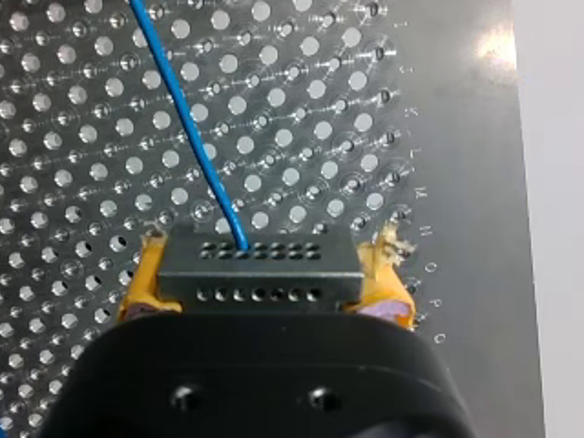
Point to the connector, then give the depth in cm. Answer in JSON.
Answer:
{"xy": [256, 261], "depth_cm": 11.5}

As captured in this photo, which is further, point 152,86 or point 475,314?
point 475,314

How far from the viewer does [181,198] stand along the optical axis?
11.33 inches

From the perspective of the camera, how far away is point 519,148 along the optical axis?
0.912 ft

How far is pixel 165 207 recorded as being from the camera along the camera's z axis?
0.289 m

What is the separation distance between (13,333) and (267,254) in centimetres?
25.7

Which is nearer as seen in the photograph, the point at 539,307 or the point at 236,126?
the point at 236,126

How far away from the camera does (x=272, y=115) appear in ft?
0.906

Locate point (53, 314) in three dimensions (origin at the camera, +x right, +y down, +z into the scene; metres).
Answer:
(-0.137, 0.055, 0.307)

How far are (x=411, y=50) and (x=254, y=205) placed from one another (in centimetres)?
10.8

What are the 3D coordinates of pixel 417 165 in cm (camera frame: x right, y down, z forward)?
(6.3, -2.7, 28.0)

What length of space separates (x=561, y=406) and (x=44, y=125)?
1.069 ft

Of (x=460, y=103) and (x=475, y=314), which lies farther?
(x=475, y=314)

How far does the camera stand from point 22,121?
0.282 meters

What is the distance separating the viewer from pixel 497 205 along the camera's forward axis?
284 millimetres

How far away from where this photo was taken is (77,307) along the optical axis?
0.306 meters

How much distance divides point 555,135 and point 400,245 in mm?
100

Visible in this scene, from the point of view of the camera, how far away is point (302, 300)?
0.372ft
